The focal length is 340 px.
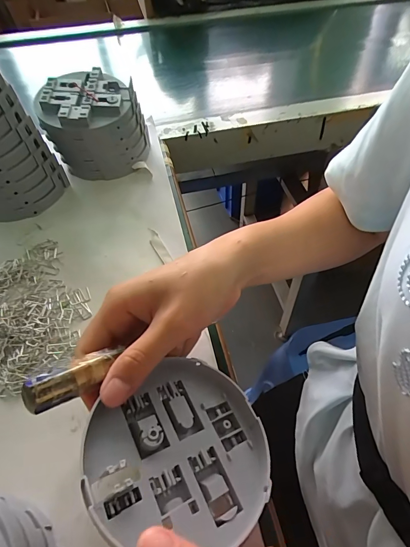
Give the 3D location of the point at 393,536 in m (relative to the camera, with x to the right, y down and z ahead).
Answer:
(0.145, 0.201, 0.257)

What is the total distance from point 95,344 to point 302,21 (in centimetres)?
92.9

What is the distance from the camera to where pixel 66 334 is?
0.939 feet

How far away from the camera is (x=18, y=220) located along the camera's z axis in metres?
0.371

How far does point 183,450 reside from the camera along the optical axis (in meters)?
0.197

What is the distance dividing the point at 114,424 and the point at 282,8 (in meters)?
0.941

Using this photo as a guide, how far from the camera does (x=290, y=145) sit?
51.2 centimetres

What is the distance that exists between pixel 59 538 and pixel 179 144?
43.2 centimetres

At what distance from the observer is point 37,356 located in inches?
10.73

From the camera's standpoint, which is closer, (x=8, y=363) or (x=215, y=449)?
(x=215, y=449)

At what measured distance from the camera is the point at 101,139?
14.51 inches

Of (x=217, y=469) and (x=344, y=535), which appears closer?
(x=217, y=469)

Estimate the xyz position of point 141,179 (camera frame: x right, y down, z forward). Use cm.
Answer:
(-7.6, -11.3, 40.6)

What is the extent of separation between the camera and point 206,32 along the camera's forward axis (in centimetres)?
73.0

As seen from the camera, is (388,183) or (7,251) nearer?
(388,183)

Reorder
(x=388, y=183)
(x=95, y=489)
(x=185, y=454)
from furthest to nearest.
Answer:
1. (x=388, y=183)
2. (x=185, y=454)
3. (x=95, y=489)

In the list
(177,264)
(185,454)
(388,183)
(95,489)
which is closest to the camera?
(95,489)

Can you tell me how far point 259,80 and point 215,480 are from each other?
3.660 feet

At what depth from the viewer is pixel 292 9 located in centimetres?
77.9

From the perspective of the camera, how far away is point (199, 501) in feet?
0.596

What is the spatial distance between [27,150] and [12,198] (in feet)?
0.172

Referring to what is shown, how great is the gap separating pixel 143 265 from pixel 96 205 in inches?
4.24

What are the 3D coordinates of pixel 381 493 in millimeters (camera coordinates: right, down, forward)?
(138, 171, 262)
